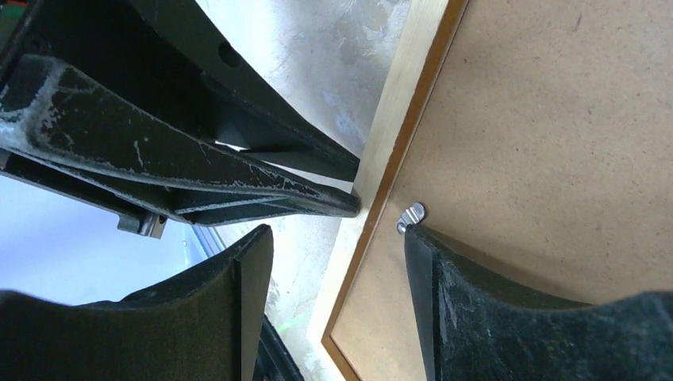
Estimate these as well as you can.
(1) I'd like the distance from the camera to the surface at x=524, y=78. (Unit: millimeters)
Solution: Somewhere near 103 mm.
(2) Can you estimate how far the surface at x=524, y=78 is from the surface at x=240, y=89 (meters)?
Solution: Somewhere around 0.091 m.
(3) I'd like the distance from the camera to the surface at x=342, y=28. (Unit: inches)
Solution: 6.8 in or so.
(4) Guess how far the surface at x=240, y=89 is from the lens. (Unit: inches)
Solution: The camera is 4.6 in from the surface at x=240, y=89.
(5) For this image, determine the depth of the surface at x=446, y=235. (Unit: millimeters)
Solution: The surface at x=446, y=235 sits about 140 mm away.
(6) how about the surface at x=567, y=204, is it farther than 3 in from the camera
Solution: yes
